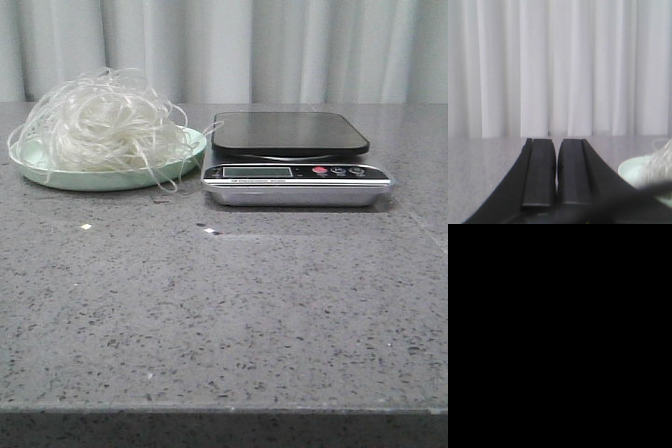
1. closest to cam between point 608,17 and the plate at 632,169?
plate at 632,169
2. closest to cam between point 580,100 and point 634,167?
point 634,167
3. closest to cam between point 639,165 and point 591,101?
point 639,165
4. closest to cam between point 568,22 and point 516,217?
point 516,217
